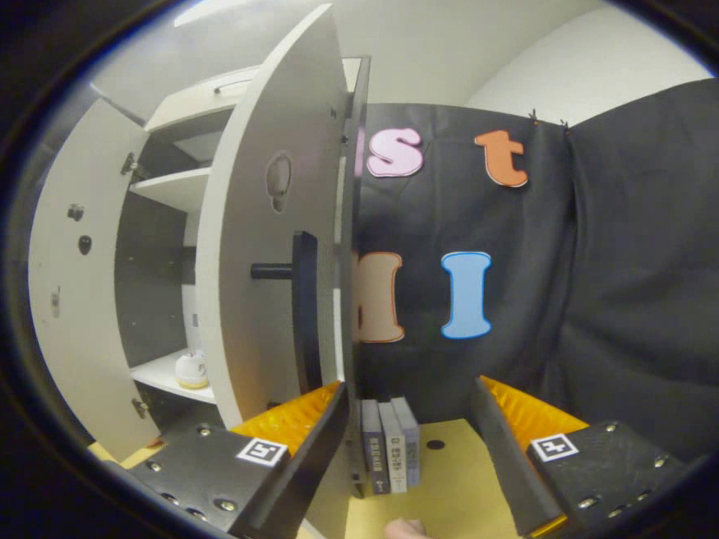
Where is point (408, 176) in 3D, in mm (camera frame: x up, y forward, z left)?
(354, 816, -154)

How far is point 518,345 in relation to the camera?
74.9cm

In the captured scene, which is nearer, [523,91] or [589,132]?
[589,132]

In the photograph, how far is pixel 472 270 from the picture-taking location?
782 mm

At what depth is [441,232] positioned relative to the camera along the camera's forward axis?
80.0cm

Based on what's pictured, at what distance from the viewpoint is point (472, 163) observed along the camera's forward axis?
2.625 ft

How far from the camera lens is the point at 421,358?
79.3cm

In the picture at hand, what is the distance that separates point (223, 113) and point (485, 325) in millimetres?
998

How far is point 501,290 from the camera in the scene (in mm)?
776

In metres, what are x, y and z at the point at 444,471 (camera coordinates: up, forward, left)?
(-0.601, 0.464, -0.188)

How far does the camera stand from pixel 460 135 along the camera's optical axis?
812 mm

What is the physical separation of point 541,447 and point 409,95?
2748 millimetres

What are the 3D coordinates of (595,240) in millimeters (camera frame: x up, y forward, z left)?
(124, 633, -805)

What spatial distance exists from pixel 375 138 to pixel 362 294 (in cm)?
61.7

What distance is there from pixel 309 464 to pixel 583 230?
3.516 feet

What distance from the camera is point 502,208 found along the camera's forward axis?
783mm

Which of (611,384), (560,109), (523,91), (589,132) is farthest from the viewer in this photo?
(523,91)

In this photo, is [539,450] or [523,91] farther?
[523,91]

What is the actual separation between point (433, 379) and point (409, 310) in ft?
0.94

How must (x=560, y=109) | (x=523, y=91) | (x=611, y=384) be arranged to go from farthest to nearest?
(x=523, y=91), (x=560, y=109), (x=611, y=384)

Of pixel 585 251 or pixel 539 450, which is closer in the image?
pixel 539 450

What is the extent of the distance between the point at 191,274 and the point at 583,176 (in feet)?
4.62

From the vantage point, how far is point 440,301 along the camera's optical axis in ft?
2.60
